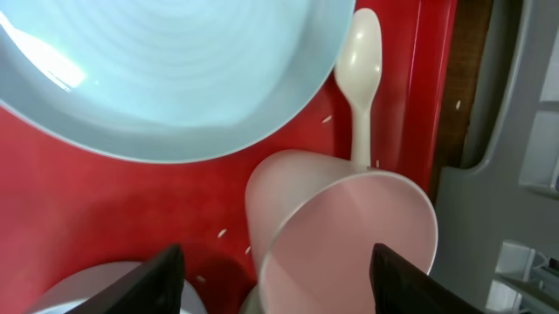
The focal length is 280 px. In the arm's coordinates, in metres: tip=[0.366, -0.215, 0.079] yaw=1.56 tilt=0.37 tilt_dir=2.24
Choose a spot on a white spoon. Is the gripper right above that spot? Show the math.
White spoon: at (358, 70)
Spot straight below the gripper: (269, 242)
Offset right in the image ≈ 0.071 m
Offset up in the image ≈ 0.068 m
Image right, in the arm's axes = (cos(yaw), sin(yaw)) = (cos(1.56), sin(1.56)) = (0.011, 1.000)
Image up, in the arm's axes = (-sin(yaw), cos(yaw)) = (-1.000, 0.011)
Move = offset right * image right + offset up * image up = 0.071 * (0.011, 1.000) + 0.068 * (-1.000, 0.011) = (-0.067, 0.072) m
New position = tip + move = (0.366, -0.215) + (-0.067, 0.072) = (0.299, -0.143) m
Distance to move = sqrt((-0.067)^2 + 0.072^2) = 0.098 m
Lined up (within 0.02 m)? 0.098 >= 0.02, so no
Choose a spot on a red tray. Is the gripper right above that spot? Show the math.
Red tray: at (96, 209)
Spot straight below the gripper: (269, 242)
Offset right in the image ≈ -0.078 m
Offset up in the image ≈ -0.010 m, after correcting for the viewing angle (in raw pixels, the point is above the landing spot)
Image right, in the arm's axes = (cos(yaw), sin(yaw)) = (cos(1.56), sin(1.56)) = (0.011, 1.000)
Image up, in the arm's axes = (-sin(yaw), cos(yaw)) = (-1.000, 0.011)
Move = offset right * image right + offset up * image up = -0.078 * (0.011, 1.000) + (-0.010) * (-1.000, 0.011) = (0.009, -0.078) m
New position = tip + move = (0.366, -0.215) + (0.009, -0.078) = (0.375, -0.293) m
Distance to move = sqrt(0.009^2 + (-0.078)^2) = 0.079 m
Lined up (within 0.02 m)? 0.079 >= 0.02, so no
